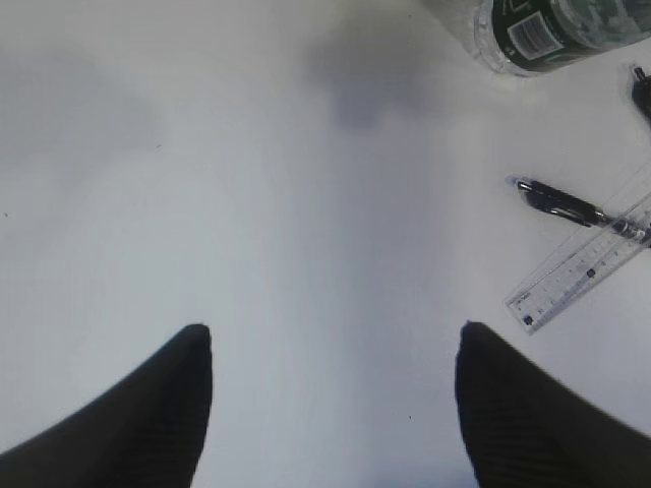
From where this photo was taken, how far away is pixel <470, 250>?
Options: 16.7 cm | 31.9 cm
31.9 cm
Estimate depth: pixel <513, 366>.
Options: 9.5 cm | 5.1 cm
9.5 cm
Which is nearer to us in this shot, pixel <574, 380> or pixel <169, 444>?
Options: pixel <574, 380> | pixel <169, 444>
pixel <169, 444>
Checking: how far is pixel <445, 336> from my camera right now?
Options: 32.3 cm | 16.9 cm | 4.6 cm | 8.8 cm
32.3 cm
